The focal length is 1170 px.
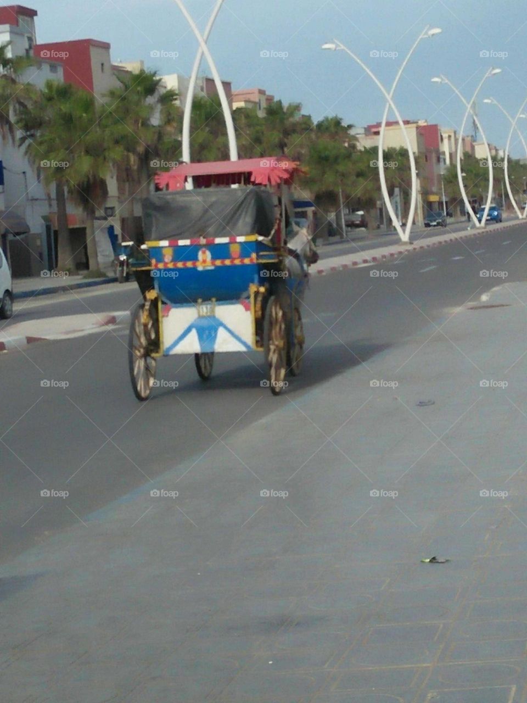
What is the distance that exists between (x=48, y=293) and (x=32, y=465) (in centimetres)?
3236

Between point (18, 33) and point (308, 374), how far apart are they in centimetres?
5239

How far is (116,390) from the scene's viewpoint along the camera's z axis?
12711 millimetres

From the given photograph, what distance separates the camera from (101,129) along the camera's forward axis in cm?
4806

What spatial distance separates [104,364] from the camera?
50.0ft

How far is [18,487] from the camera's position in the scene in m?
8.18

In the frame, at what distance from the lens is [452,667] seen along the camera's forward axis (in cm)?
412

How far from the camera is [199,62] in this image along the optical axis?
34406 mm

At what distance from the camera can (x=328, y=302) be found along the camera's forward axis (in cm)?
2428

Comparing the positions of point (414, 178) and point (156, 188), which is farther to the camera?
point (414, 178)

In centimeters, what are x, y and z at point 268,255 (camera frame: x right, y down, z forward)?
(5, -99, 1201)

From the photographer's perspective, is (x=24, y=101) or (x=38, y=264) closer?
(x=24, y=101)

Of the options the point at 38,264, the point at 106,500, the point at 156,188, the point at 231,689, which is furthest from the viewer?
the point at 38,264

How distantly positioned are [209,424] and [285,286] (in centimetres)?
261

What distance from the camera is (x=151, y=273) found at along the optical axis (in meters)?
12.0

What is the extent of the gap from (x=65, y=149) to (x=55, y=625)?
4423 centimetres

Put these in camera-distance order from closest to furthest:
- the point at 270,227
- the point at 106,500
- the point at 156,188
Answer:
the point at 106,500, the point at 270,227, the point at 156,188

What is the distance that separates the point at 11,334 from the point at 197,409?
33.5 ft

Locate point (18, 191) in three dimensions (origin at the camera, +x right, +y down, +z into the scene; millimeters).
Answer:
(-12237, -7962, 58469)

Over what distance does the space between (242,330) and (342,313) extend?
9.56 m

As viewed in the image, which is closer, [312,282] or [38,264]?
[312,282]

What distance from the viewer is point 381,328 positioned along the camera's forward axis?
18.0 metres

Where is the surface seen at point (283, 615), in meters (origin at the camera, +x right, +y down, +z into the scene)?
(0.08, 1.11, 4.94)
